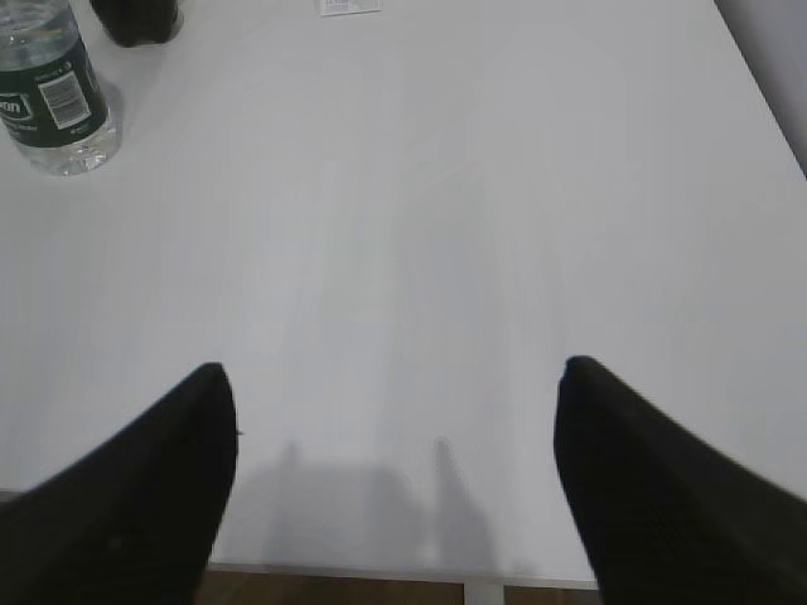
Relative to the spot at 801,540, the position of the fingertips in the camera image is higher.
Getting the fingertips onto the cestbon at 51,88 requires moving 17.4 centimeters left, 3.0 centimeters up and 23.6 centimeters forward.
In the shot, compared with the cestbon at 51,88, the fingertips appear lower.
